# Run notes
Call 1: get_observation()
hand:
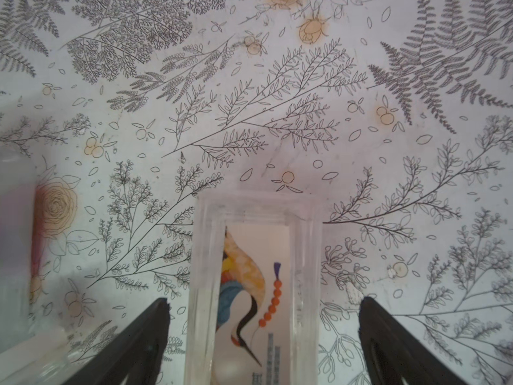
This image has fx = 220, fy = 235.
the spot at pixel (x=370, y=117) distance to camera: 149 mm
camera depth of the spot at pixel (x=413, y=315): 133 mm
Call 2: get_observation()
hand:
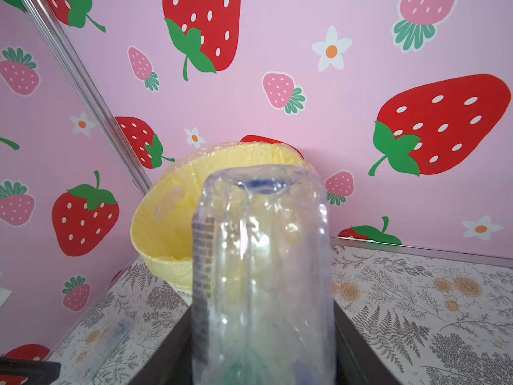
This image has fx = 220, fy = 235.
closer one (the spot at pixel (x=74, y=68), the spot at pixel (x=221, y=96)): The spot at pixel (x=221, y=96)
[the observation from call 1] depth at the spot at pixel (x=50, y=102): 185 mm
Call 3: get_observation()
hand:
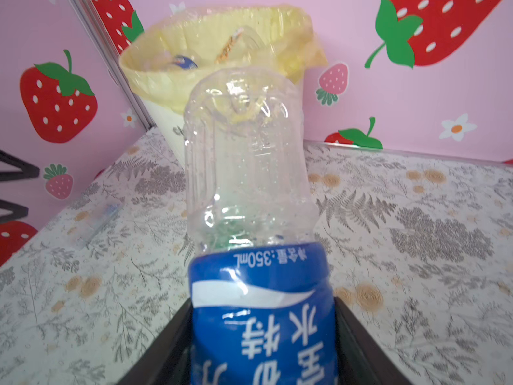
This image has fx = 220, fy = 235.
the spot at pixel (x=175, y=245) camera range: 456 mm
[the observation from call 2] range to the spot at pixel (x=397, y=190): 457 mm
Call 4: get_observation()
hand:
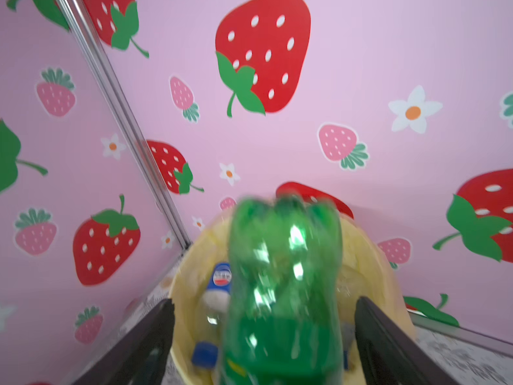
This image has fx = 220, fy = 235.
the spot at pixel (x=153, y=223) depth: 724 mm
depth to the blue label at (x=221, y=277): 312 mm
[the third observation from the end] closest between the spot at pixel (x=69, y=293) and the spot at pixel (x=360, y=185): The spot at pixel (x=360, y=185)
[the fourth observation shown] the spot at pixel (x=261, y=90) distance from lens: 397 mm
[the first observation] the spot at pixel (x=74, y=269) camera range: 166 mm
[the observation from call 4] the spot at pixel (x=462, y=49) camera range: 245 mm
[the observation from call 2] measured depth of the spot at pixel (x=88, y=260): 661 mm
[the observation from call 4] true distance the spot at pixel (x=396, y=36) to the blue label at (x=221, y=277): 378 mm
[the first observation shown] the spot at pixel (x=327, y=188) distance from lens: 148 mm
